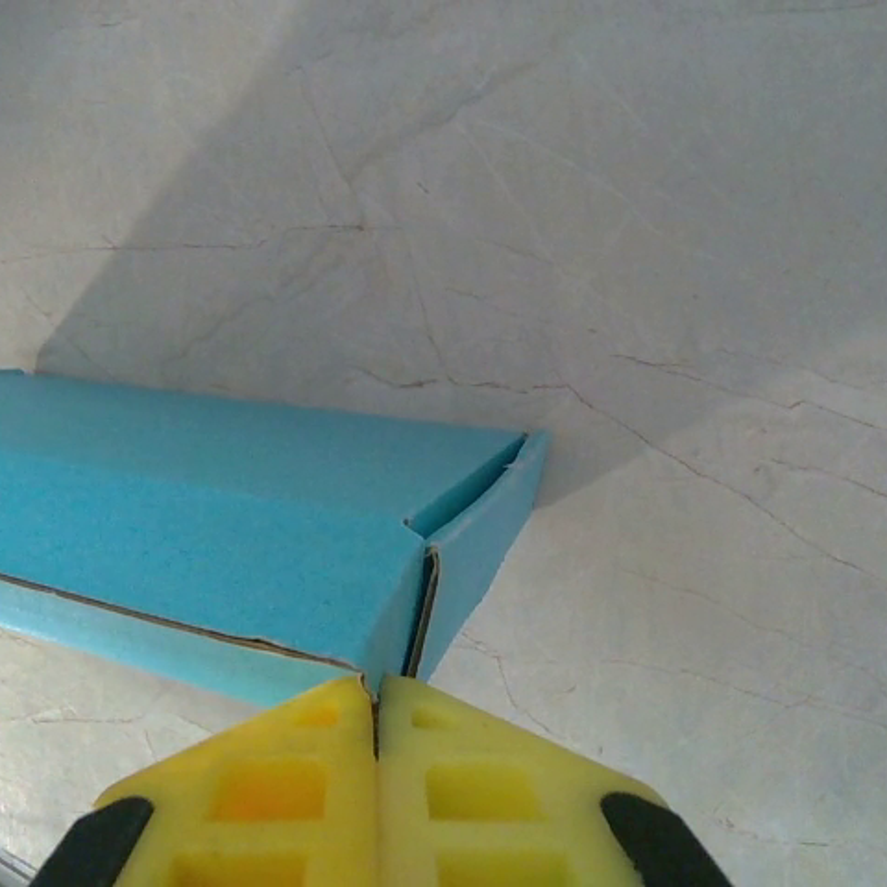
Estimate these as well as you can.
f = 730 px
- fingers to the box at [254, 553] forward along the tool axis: 2.6 centimeters
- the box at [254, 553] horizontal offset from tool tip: left 1.9 centimeters
